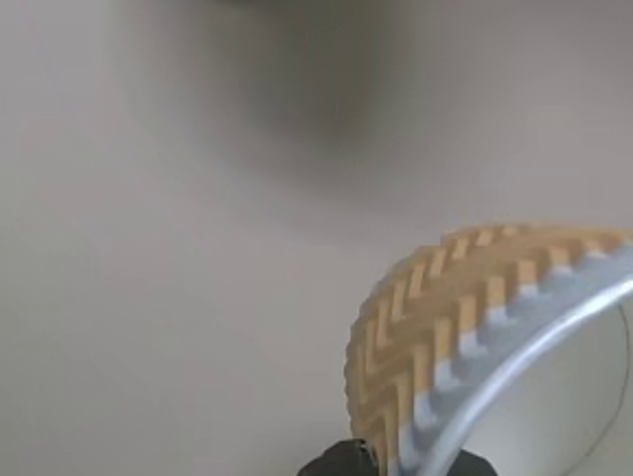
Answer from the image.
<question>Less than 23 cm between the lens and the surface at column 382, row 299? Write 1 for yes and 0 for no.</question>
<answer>1</answer>
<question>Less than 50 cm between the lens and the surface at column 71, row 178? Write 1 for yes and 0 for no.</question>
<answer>1</answer>
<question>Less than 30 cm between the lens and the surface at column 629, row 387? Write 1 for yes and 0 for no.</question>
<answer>1</answer>
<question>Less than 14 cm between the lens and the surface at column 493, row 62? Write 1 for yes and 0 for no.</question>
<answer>0</answer>
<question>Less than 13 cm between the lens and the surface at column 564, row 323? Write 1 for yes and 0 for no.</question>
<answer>1</answer>
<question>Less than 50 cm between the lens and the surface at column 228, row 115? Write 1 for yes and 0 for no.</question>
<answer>1</answer>
